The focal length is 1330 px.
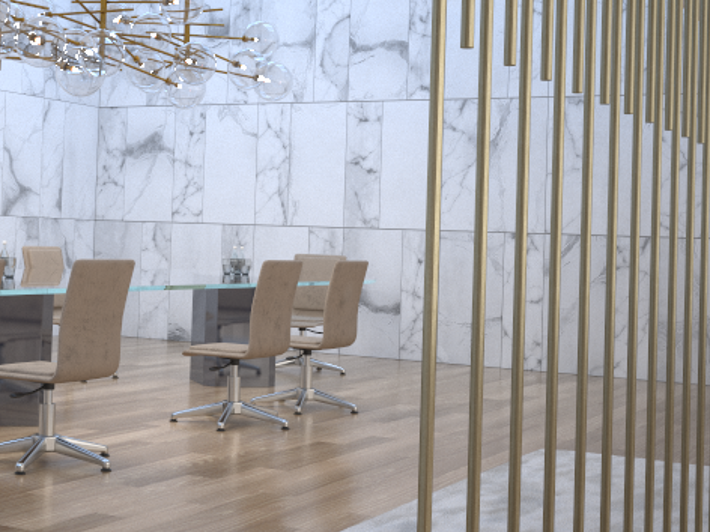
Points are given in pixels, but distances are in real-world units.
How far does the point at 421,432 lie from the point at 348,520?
3.31 meters

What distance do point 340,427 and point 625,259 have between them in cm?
483

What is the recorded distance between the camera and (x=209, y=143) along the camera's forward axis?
1387cm

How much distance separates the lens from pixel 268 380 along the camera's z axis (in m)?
10.1

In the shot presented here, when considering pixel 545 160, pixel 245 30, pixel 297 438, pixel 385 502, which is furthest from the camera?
pixel 545 160

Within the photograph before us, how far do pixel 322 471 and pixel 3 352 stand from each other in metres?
2.08

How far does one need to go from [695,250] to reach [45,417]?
7.13 meters

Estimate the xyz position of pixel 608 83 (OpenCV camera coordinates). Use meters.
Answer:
(0.59, -0.43, 3.22)

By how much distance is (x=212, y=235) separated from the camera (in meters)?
13.9

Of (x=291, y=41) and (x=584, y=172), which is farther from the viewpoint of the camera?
(x=291, y=41)

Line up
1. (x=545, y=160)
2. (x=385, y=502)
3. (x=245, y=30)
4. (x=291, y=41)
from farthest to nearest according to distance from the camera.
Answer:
(x=291, y=41) → (x=545, y=160) → (x=245, y=30) → (x=385, y=502)

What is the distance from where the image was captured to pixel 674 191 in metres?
3.97

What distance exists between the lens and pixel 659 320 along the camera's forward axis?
39.5ft

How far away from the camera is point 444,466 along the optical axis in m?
6.91

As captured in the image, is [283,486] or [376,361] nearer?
[283,486]

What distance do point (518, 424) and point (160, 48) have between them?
259 inches

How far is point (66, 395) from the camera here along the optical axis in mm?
8958

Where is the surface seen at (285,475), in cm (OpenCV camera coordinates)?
(-34, 99, 639)

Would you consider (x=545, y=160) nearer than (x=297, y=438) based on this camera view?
No

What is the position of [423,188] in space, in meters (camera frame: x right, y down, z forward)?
(0.65, -0.74, 12.92)

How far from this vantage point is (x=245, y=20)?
44.9 feet

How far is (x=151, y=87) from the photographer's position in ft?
29.9

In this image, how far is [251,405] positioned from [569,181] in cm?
515
